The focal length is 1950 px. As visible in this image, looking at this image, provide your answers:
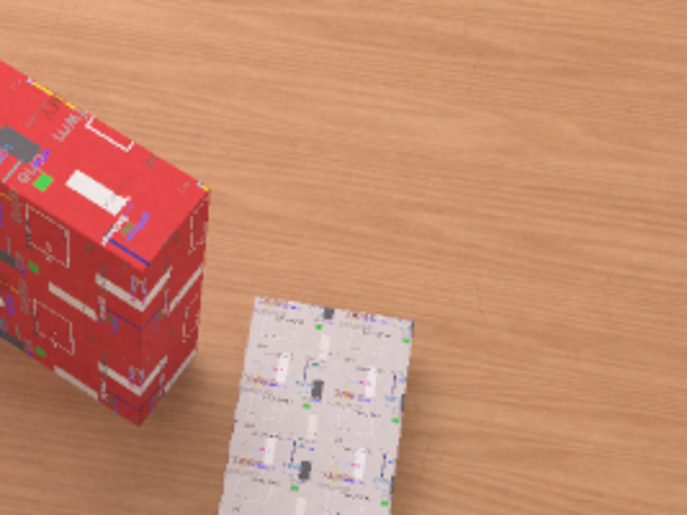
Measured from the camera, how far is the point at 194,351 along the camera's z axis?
115.5cm

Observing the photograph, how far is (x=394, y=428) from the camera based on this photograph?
111.1 centimetres

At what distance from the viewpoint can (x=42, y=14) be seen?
126.5 centimetres

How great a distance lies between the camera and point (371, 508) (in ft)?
3.565

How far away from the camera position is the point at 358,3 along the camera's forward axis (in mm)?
1293
